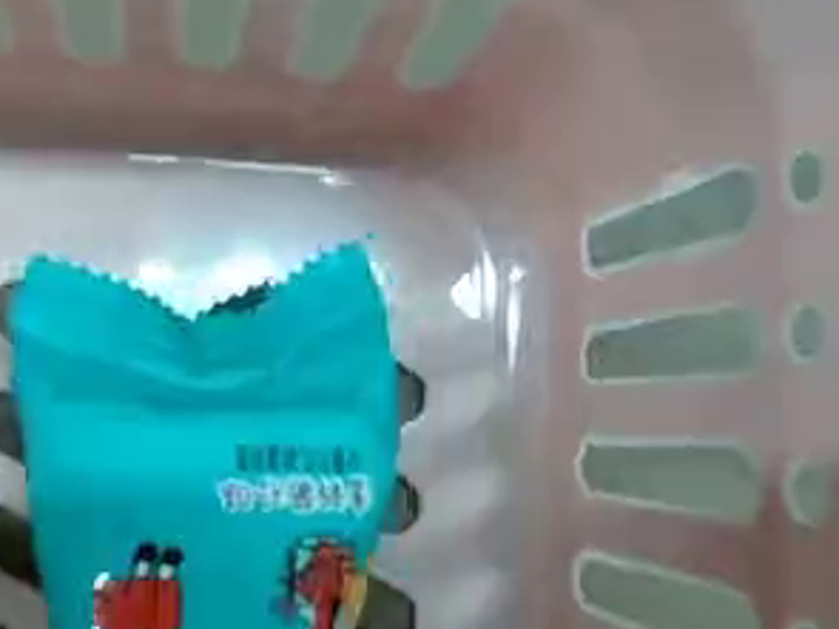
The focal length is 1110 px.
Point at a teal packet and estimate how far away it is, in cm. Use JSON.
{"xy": [214, 448], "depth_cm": 13.4}
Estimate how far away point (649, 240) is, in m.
0.15
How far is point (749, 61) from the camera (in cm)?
12.3
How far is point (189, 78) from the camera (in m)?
0.17
